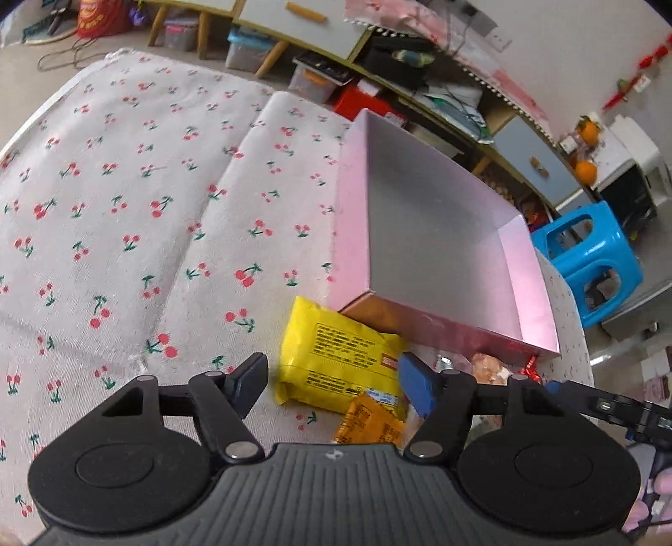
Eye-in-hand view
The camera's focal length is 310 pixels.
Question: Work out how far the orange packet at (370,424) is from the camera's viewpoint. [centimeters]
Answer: It's 16.1 centimeters away.

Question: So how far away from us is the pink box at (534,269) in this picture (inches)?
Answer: It's about 12.6 inches away.

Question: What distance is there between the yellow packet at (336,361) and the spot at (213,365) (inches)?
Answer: Roughly 2.6 inches.

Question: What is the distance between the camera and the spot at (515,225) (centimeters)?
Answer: Its depth is about 35.8 centimeters.

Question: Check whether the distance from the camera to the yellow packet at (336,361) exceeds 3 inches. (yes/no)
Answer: Yes.

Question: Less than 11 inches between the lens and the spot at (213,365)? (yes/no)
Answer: Yes.

